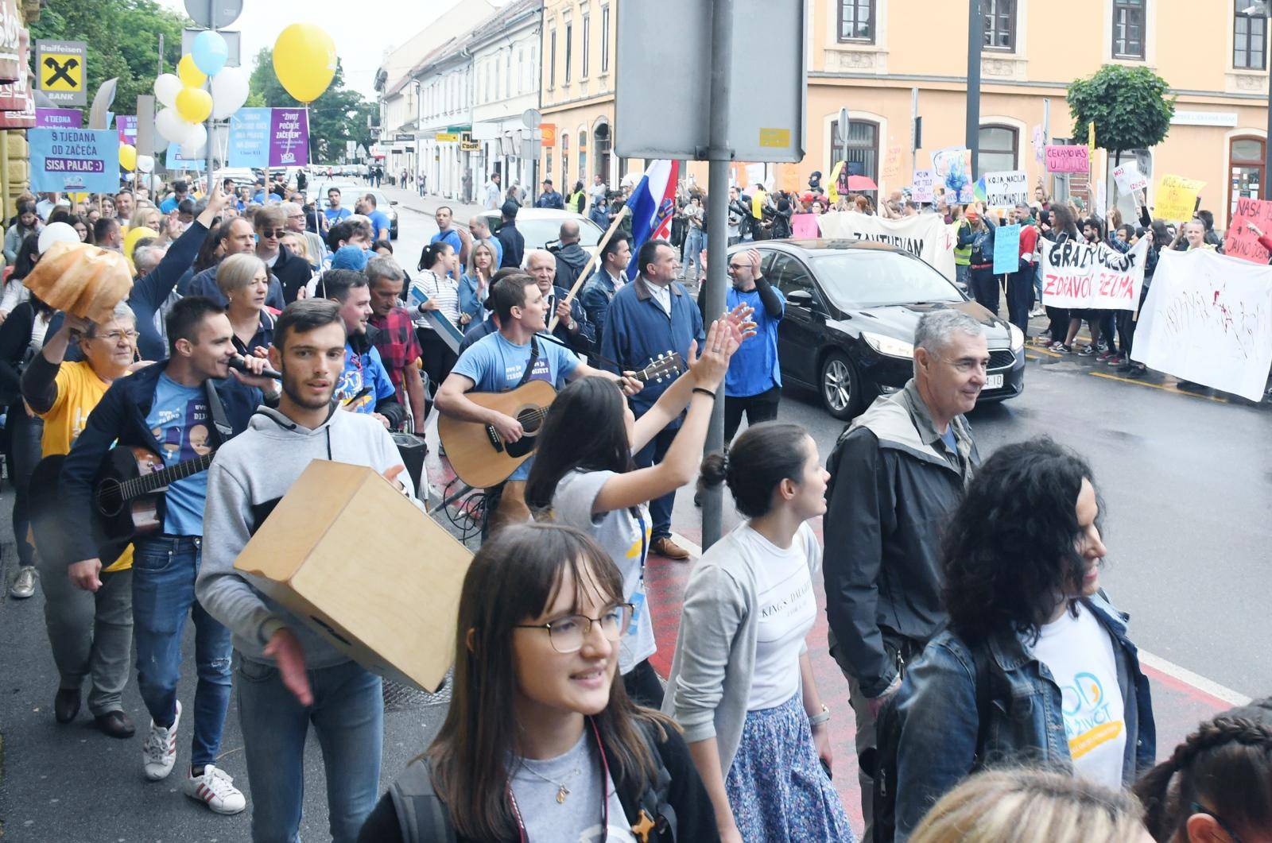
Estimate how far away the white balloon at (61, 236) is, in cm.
1135.9
